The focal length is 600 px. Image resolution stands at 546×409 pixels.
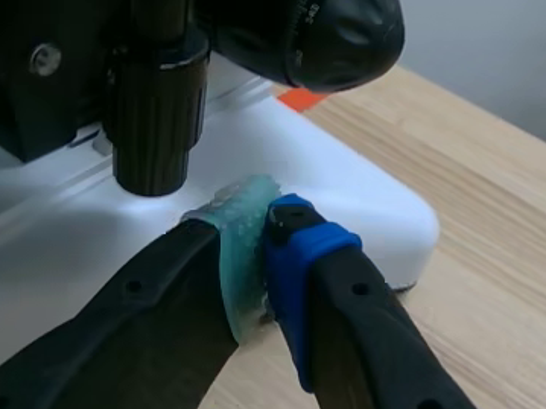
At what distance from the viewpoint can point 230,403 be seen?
227 mm

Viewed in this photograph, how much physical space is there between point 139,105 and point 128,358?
8.7 centimetres

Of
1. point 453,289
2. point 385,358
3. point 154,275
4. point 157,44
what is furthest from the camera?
point 453,289

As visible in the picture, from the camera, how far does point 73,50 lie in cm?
18.3

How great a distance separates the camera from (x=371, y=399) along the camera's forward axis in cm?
6.9

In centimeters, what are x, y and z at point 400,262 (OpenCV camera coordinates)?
(5.5, 2.5, 25.1)

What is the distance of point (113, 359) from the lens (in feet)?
0.26

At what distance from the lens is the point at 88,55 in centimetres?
18.9

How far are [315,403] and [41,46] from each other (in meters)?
0.16

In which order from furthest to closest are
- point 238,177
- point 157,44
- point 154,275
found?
point 238,177 > point 157,44 > point 154,275

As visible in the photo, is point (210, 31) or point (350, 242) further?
point (210, 31)

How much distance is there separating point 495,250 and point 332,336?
245 millimetres

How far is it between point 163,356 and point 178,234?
24 millimetres

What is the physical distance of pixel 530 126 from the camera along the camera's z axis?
1263 mm

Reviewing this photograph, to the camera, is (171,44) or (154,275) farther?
(171,44)

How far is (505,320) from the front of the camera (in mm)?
275

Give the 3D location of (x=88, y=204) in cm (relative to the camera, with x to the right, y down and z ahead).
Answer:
(-5.9, 0.0, 19.7)

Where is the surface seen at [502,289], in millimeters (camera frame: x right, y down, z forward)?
(115, 43, 289)

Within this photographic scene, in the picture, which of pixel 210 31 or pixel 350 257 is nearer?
pixel 350 257

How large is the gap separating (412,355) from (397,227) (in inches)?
6.79

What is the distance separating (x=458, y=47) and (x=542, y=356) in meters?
1.09

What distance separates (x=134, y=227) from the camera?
20.1 centimetres

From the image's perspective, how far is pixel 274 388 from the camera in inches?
9.17
